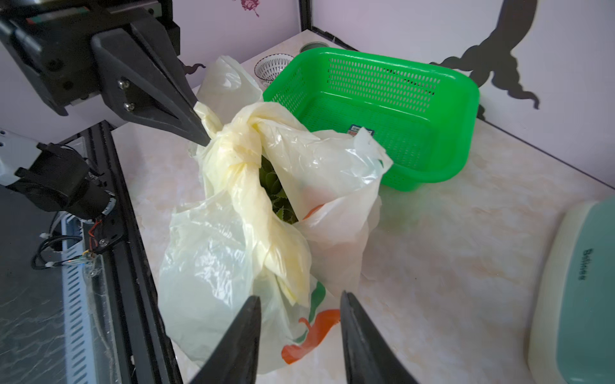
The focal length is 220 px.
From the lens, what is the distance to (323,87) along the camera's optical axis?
1.830 ft

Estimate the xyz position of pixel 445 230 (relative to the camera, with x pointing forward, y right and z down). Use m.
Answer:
(0.362, 0.244, 0.071)

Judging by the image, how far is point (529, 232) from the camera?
0.345m

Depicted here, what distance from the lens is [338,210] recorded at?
145 millimetres

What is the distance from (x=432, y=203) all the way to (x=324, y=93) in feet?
1.160

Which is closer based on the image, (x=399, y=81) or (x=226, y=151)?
(x=226, y=151)

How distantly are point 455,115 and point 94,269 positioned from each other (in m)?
0.714

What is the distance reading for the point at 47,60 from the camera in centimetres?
12.0

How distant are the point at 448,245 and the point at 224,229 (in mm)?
371

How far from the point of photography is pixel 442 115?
44.6cm

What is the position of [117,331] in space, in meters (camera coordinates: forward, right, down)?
(0.336, -0.285, 0.215)

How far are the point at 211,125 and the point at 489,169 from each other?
497 millimetres

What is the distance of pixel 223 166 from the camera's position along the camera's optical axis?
0.128 metres

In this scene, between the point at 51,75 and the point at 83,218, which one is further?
the point at 83,218

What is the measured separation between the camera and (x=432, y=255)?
0.345 meters

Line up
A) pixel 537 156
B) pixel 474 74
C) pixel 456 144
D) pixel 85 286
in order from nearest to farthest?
1. pixel 456 144
2. pixel 85 286
3. pixel 537 156
4. pixel 474 74

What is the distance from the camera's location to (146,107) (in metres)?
0.169

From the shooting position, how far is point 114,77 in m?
0.143

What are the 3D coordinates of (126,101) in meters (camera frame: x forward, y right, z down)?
(0.157, -0.127, -0.057)

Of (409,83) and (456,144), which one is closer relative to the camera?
(456,144)

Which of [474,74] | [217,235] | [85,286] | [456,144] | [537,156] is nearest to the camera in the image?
[217,235]

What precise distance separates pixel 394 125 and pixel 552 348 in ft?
1.281

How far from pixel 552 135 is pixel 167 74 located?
646 mm
